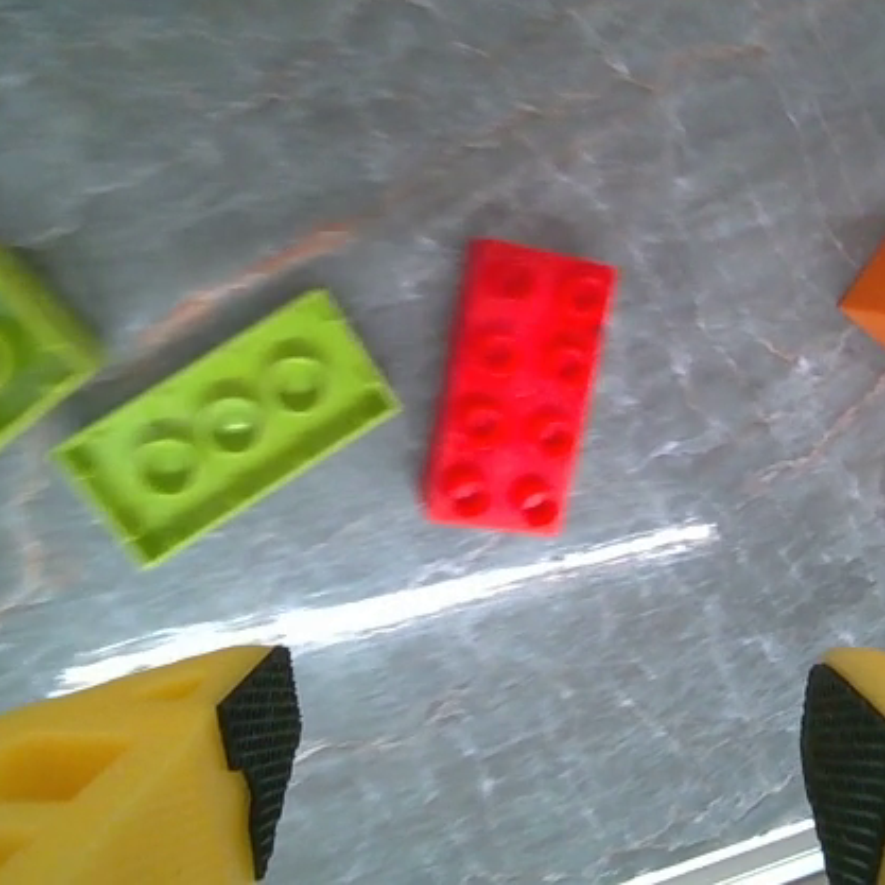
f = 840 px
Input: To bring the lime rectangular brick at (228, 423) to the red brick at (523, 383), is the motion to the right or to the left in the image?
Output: Right.
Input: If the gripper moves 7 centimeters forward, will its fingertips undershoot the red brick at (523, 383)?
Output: Yes.
